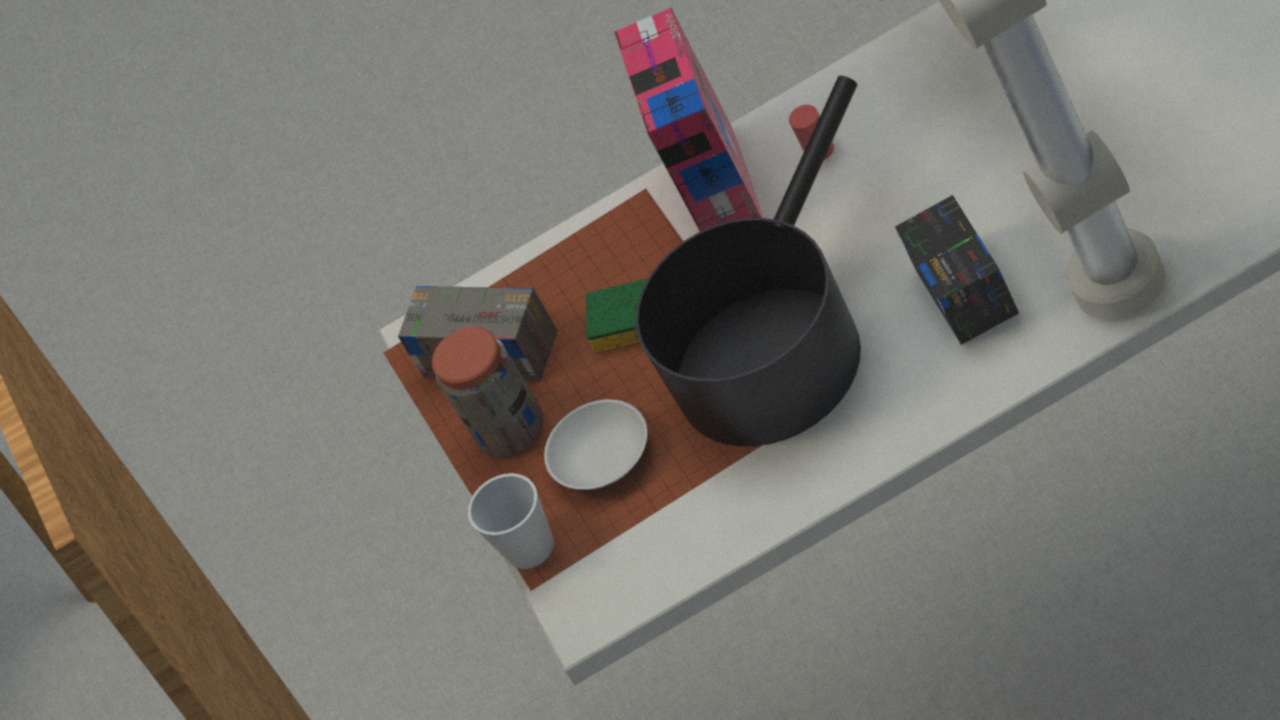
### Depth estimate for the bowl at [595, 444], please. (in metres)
4.57

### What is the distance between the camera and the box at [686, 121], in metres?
4.53

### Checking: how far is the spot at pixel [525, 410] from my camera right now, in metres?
4.58

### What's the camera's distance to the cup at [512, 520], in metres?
4.53

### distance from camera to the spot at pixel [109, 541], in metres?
4.26

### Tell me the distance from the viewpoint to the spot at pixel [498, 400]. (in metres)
4.54

